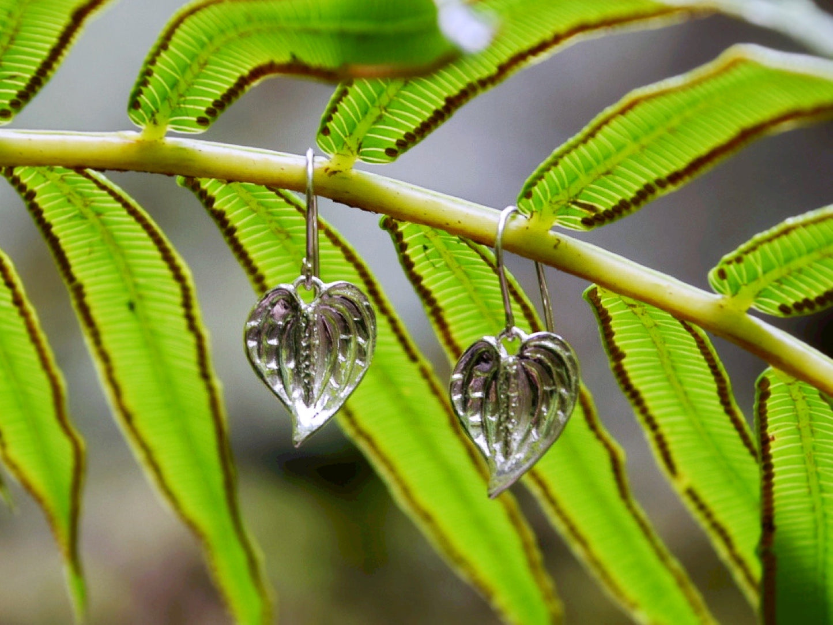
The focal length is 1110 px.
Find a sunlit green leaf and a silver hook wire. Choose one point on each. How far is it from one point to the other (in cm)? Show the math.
Sunlit green leaf: pixel (572, 455), depth ≈ 12.4 cm
Silver hook wire: pixel (311, 224), depth ≈ 10.5 cm
Difference across the image ≈ 3.7 cm
Depth difference = 12.4 - 10.5 = 1.9 cm
Distance = √(difference across the image² + depth difference²) = √(3.7² + 1.9²) = 4.2 cm
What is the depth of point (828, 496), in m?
0.113
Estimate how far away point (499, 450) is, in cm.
10.4
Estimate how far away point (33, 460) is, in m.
0.125
